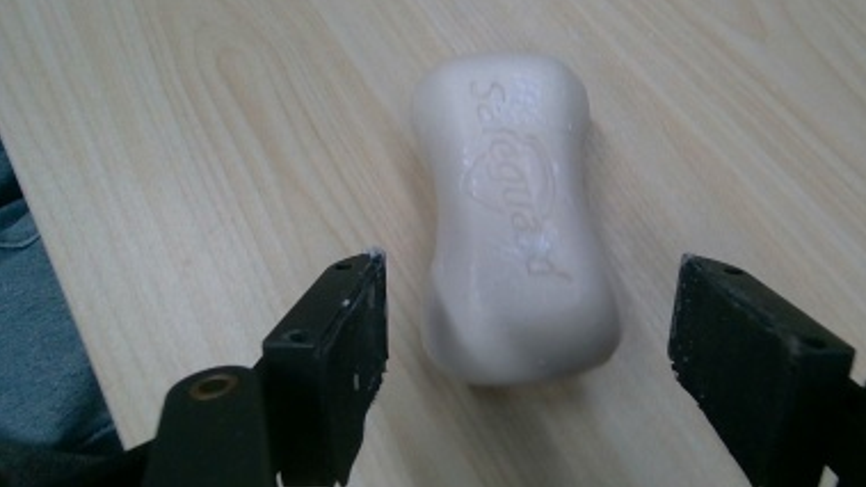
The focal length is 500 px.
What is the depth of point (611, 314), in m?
0.12
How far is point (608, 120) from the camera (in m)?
0.17
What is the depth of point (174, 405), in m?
0.06
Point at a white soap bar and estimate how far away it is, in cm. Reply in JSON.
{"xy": [519, 305], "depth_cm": 11.5}
